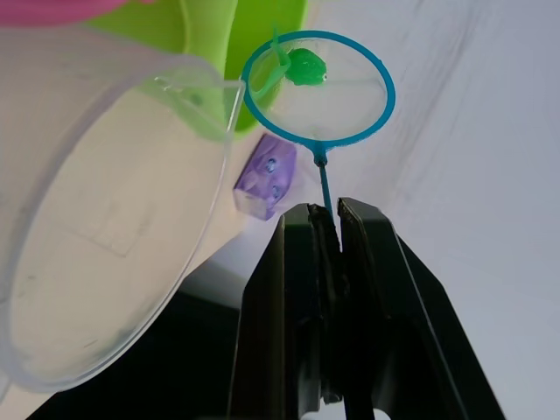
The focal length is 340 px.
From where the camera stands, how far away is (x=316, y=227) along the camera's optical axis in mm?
80

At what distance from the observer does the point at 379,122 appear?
0.560 feet

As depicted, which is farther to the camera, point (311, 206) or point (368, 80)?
point (368, 80)

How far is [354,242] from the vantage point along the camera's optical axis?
0.070 meters

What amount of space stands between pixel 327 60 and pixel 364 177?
1.507 ft

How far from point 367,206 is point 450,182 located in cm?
58.2

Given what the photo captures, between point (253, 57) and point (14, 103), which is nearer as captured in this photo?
point (14, 103)

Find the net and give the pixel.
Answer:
[318,85]

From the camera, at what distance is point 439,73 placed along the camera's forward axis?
0.572m

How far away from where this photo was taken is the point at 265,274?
0.066 m

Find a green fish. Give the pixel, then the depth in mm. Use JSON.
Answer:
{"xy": [304, 67], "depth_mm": 173}

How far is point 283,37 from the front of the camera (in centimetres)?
18.3

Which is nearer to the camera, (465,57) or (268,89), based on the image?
(268,89)

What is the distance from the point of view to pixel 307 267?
0.212ft

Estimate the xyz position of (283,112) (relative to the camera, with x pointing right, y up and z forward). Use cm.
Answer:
(0.2, 4.6, 16.5)

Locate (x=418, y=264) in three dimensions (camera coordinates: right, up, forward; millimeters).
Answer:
(27, -11, 66)

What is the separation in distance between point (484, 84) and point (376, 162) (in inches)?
8.36

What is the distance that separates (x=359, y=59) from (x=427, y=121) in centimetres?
46.1

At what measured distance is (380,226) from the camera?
72 mm
